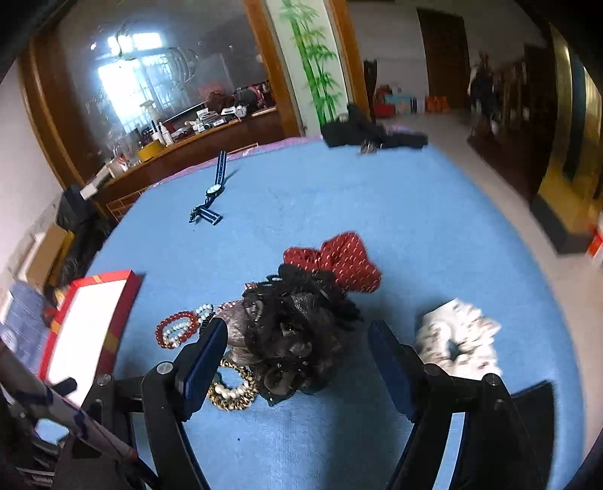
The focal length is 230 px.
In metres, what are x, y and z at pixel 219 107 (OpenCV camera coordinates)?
(-0.286, -0.555, 0.669)

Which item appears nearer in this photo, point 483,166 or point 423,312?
point 423,312

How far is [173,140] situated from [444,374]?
1.010 metres

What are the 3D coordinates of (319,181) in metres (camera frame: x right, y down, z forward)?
(0.040, -0.145, 0.408)

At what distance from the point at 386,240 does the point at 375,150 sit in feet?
0.929

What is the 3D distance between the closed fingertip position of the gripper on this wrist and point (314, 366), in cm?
4.5

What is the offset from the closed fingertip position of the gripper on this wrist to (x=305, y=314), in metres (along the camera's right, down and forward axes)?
(0.003, -0.002, 0.017)

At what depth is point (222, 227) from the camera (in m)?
0.379

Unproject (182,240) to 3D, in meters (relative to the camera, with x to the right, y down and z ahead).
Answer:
(-0.211, -0.036, 0.386)

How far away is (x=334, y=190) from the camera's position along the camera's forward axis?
0.376 metres

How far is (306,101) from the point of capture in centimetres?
73.7

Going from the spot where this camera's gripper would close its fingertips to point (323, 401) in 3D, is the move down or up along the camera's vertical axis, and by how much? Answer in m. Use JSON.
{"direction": "down", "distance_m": 0.084}

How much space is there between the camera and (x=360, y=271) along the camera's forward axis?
8.86 inches

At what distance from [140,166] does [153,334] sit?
81.9 centimetres

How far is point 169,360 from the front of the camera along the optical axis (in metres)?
0.227

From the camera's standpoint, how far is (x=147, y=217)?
509mm

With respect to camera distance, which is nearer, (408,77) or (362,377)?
(362,377)

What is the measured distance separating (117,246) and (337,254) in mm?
552

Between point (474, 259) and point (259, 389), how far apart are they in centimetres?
27.3

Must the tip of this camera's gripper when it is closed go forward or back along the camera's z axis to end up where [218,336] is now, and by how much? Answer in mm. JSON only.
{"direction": "back", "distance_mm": 34}

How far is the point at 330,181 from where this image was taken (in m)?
0.399

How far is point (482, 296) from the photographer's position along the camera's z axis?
0.190m

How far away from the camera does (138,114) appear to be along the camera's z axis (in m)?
0.760

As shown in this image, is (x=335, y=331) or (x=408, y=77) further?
(x=408, y=77)

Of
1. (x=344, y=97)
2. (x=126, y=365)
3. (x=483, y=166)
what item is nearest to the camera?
(x=126, y=365)

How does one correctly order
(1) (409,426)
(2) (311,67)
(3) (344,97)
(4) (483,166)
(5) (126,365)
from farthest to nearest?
(4) (483,166) → (3) (344,97) → (2) (311,67) → (5) (126,365) → (1) (409,426)

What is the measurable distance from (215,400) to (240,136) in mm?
779
